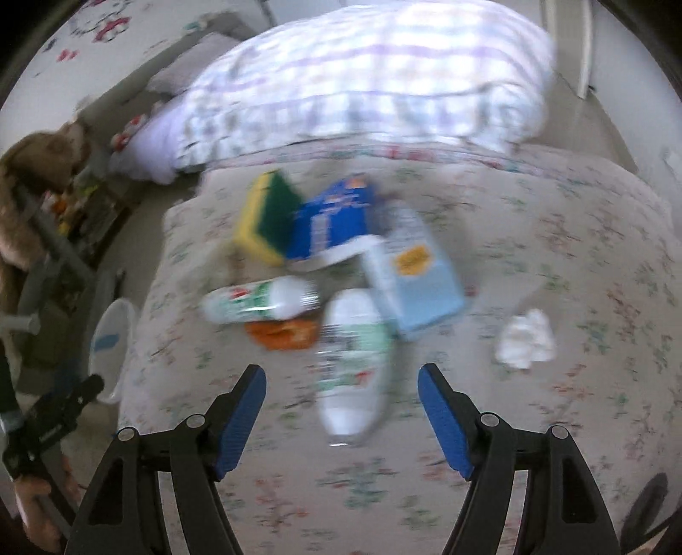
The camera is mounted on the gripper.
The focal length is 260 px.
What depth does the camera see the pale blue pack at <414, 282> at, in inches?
~7.1 inches
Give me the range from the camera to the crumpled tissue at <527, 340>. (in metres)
~0.152 metres
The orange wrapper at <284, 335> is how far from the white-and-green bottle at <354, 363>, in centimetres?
~6.5 centimetres
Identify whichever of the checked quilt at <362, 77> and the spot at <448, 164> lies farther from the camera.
The spot at <448, 164>
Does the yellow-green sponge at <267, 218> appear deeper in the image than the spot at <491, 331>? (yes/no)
Yes
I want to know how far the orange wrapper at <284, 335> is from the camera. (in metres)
~0.210 metres
